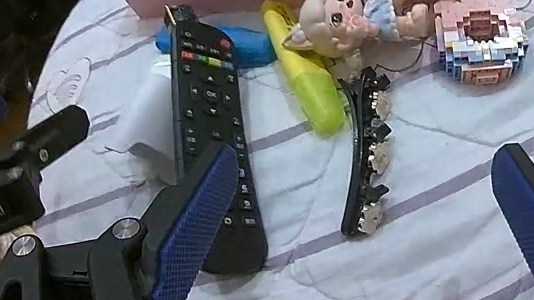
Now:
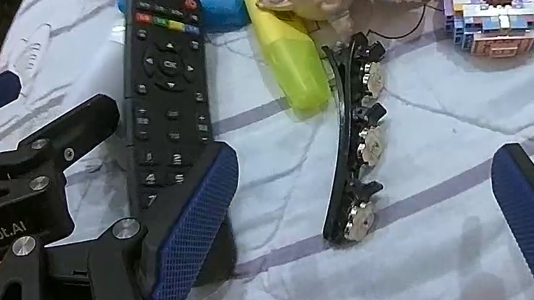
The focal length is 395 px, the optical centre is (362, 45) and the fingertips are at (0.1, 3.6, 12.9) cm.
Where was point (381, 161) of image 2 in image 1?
[388, 170]
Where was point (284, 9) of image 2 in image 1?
[306, 49]
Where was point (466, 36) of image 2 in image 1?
[455, 67]
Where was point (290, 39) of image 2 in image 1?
[311, 73]
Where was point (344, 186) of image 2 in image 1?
[358, 190]
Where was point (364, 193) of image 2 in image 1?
[374, 194]
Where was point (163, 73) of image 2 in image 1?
[205, 101]
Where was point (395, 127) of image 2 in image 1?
[399, 143]
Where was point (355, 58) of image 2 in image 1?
[365, 88]
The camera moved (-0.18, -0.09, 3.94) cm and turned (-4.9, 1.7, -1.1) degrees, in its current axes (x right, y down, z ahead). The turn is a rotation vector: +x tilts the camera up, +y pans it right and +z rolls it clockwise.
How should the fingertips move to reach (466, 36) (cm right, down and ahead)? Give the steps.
Match in image 1: (455, 67)
Lens distortion: small
With the camera's turn undone = (455, 67) rotated by (4.9, -1.7, 1.1) degrees = (442, 35)
Disparity in x = 442 − 466 = -24 px
Pixels from centre = 442 − 362 = 80 px
Depth = (focal length × move right − pixels from centre × move ahead) ÷ disparity = (395 × (-0.18) − 80 × 3.94) ÷ (-24) = (-71.1 − 315.2) ÷ (-24) = -386.3 ÷ (-24) = 16.1 cm
Right of the camera = (x − centre x) × depth ÷ focal length = (466 − 362) × 16.1 ÷ 395 = 4.2 cm
Down from the camera = (y − centre y) × depth ÷ focal length = (36 − 45) × 16.1 ÷ 395 = -0.4 cm
Offset = (right, down, depth) − fingertips = (4.2, -0.4, 16.1) − (0.1, 3.6, 12.9) = (4.1, -4.0, 3.2) cm
Is that point where the fingertips would close? no
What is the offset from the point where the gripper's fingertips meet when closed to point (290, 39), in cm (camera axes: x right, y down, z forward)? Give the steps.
Match in image 1: (311, 73)
Lens distortion: small
With the camera's turn undone = (311, 73) rotated by (4.9, -1.7, 1.1) degrees = (299, 38)
Disparity in x = 299 − 290 = 9 px, too small to triangulate
Depth ≈ 18.1 cm
Right of the camera = (x − centre x) × depth ÷ focal length = (290 − 362) × 18.1 ÷ 395 = -3.3 cm
Down from the camera = (y − centre y) × depth ÷ focal length = (39 − 45) × 18.1 ÷ 395 = -0.3 cm
Offset = (right, down, depth) − fingertips = (-3.3, -0.3, 18.1) − (0.1, 3.6, 12.9) = (-3.4, -3.9, 5.2) cm
Is that point where the fingertips would close? no
